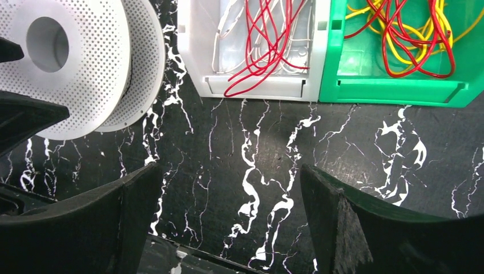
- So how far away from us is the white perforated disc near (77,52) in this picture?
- 24.5 cm
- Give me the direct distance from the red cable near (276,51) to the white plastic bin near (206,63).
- 6.8 cm
